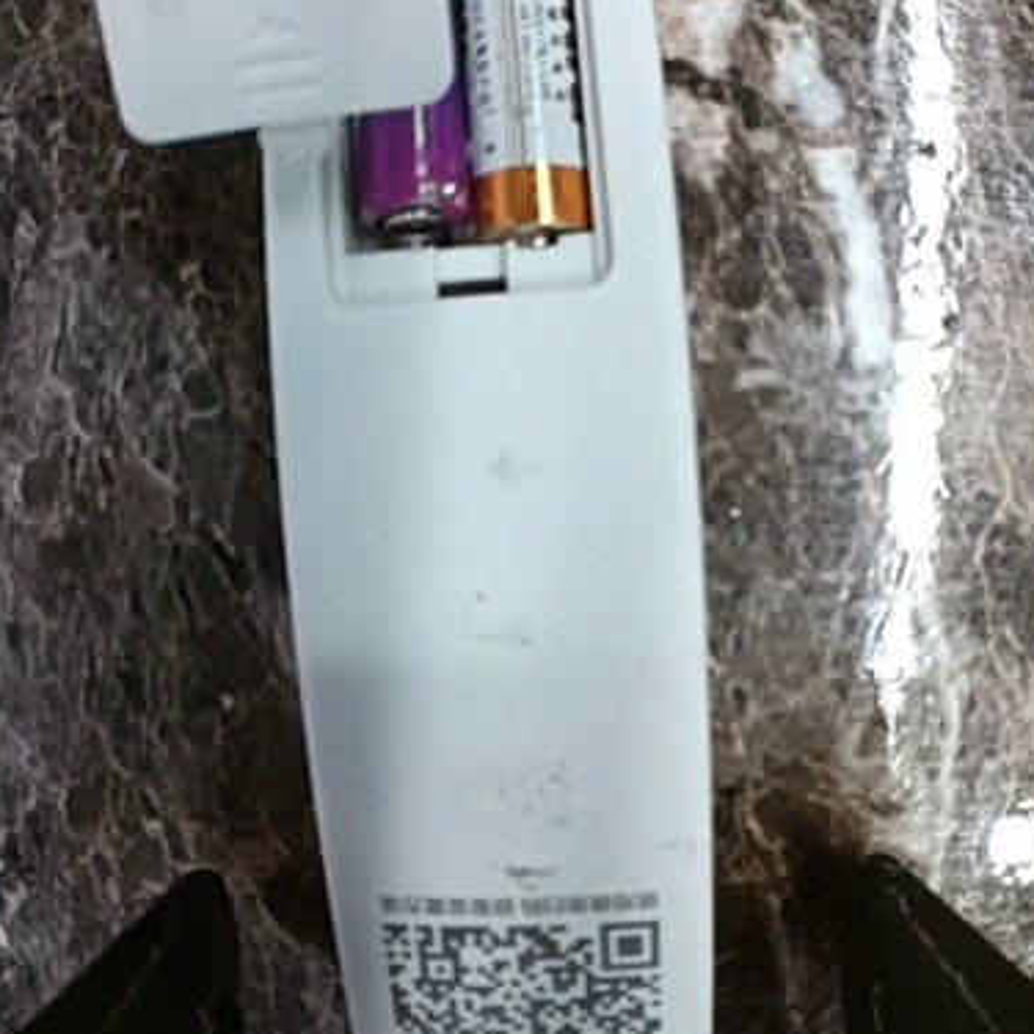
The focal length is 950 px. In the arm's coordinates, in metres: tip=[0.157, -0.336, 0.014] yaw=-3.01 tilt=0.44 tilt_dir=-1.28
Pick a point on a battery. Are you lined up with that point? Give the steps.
Battery: pixel (528, 139)
Where the gripper would land: (542, 918)
Offset right in the picture ≈ 0.002 m
Offset up in the picture ≈ 0.076 m
Picture right, in the arm's axes = (cos(yaw), sin(yaw)) = (cos(-3.01), sin(-3.01)) = (-0.991, -0.131)
Picture up, in the arm's axes = (-sin(yaw), cos(yaw)) = (0.131, -0.991)
Move = offset right · picture right + offset up · picture up = 0.002 · (-0.991, -0.131) + 0.076 · (0.131, -0.991) = (0.008, -0.076) m
Goal = tip + move = (0.157, -0.336) + (0.008, -0.076) = (0.165, -0.412) m
Length of the move = √(0.008² + (-0.076)²) = 0.076 m
Lined up (within 0.02 m)? 0.076 ≥ 0.02, so no
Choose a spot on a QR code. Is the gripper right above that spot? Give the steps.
QR code: pixel (497, 999)
Where the gripper would land: (542, 918)
Offset right in the picture ≈ -0.003 m
Offset up in the picture ≈ 0.000 m
Picture right, in the arm's axes = (cos(yaw), sin(yaw)) = (cos(-3.01), sin(-3.01)) = (-0.991, -0.131)
Picture up, in the arm's axes = (-sin(yaw), cos(yaw)) = (0.131, -0.991)
Move = offset right · picture right + offset up · picture up = -0.003 · (-0.991, -0.131) + 0.000 · (0.131, -0.991) = (0.003, 0.000) m
Goal = tip + move = (0.157, -0.336) + (0.003, 0.000) = (0.160, -0.336) m
Length of the move = √(0.003² + 0.000²) = 0.003 m
Lined up (within 0.02 m)? 0.003 < 0.02, so yes
